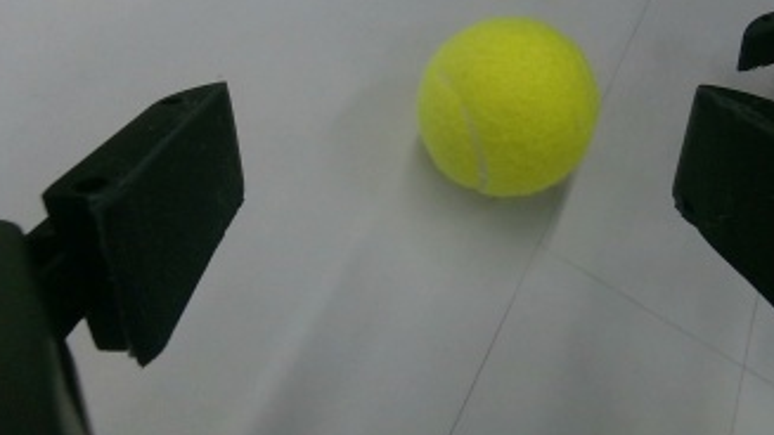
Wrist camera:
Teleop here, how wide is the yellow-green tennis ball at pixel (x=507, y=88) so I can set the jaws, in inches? 2.4 in
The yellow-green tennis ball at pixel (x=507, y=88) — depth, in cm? 16.5 cm
